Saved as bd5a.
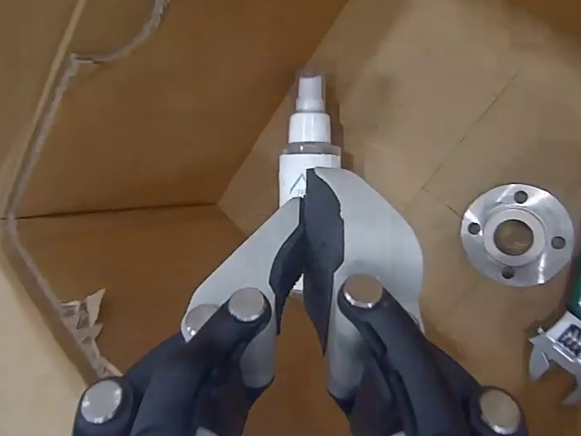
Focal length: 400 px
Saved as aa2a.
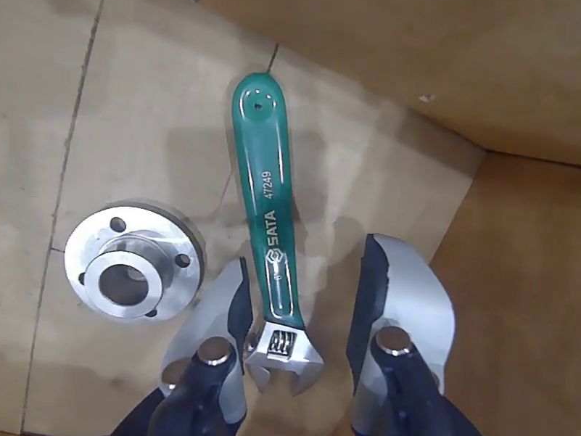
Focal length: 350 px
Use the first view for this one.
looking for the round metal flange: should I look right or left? right
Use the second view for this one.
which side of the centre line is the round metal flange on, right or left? left
